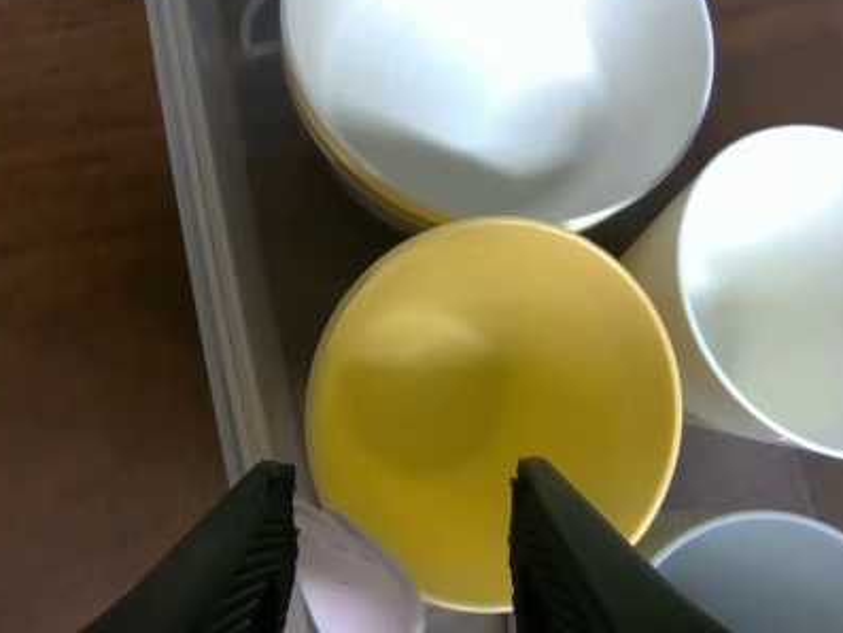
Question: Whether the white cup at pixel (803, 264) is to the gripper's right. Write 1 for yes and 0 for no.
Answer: 1

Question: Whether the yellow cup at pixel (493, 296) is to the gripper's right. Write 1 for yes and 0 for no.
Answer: 1

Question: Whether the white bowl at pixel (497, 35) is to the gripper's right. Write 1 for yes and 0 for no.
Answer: 1

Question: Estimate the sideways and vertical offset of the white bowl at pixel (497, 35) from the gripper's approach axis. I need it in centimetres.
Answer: 3.8cm right, 3.6cm up.

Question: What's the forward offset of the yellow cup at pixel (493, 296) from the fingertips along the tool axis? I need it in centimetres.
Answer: About 6.6cm.

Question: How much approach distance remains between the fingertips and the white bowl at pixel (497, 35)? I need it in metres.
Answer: About 0.170m.

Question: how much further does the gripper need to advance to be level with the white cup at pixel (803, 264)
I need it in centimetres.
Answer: About 10.5cm.

